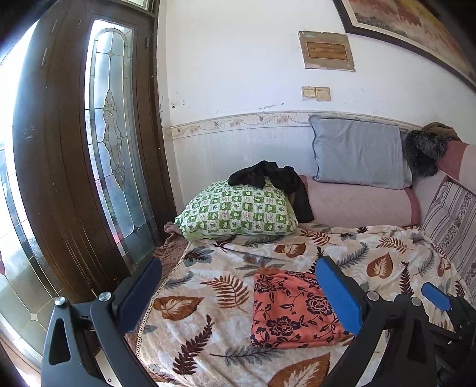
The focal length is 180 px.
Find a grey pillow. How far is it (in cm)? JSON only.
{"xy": [352, 152], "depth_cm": 80.2}
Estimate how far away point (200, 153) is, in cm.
122.2
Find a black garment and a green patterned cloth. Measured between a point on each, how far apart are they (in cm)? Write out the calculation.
Black garment: pixel (285, 179), depth ~ 86.1 cm
Green patterned cloth: pixel (223, 210), depth ~ 76.3 cm
Difference across the image ~ 32.4 cm
Depth difference = 86.1 - 76.3 = 9.8 cm
Total distance = sqrt(difference across the image**2 + depth difference**2) = sqrt(32.4**2 + 9.8**2) = 33.8 cm
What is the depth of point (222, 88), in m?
1.002
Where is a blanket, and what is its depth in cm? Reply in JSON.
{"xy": [194, 332], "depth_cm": 39.1}
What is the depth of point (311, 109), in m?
0.901
